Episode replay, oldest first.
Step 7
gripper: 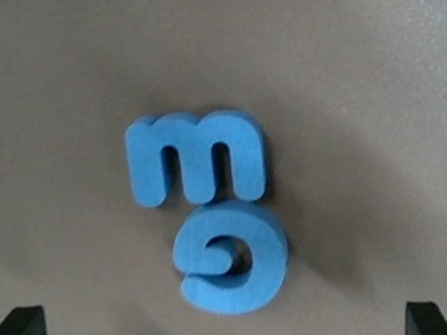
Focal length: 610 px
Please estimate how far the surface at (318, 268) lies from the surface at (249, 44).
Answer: Somewhere around 6.7 centimetres.
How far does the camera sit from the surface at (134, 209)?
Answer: Depth: 17.9 centimetres.
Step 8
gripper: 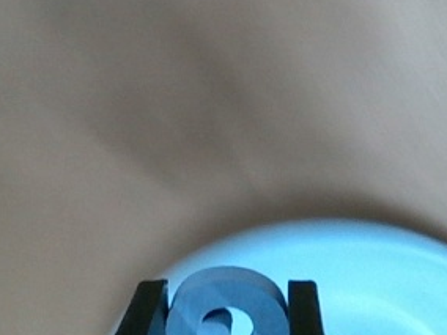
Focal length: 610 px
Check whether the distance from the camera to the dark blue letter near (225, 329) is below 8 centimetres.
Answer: No
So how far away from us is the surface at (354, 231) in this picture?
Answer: Close to 23.2 centimetres.
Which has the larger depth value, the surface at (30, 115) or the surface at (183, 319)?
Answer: The surface at (30, 115), it's more distant.
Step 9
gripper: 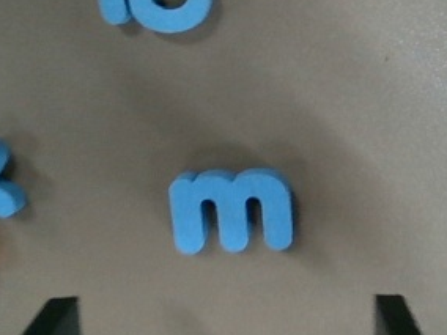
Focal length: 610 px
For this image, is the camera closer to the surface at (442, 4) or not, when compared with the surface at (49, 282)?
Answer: Yes
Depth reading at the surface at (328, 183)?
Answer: Close to 18.7 centimetres.
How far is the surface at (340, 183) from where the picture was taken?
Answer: Approximately 18.7 centimetres.
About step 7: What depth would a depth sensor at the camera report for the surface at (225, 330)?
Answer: The surface at (225, 330) sits about 18.7 centimetres away.
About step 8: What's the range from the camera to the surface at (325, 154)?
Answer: Depth: 24.0 centimetres.
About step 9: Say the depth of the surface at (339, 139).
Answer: I'd estimate 18.3 centimetres.
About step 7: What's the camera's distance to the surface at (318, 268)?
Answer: 17.7 centimetres or so.
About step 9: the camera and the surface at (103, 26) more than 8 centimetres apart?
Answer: Yes
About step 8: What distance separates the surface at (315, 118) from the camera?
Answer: The surface at (315, 118) sits about 23.7 centimetres away.
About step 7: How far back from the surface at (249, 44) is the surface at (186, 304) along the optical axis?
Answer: 2.5 centimetres, approximately.
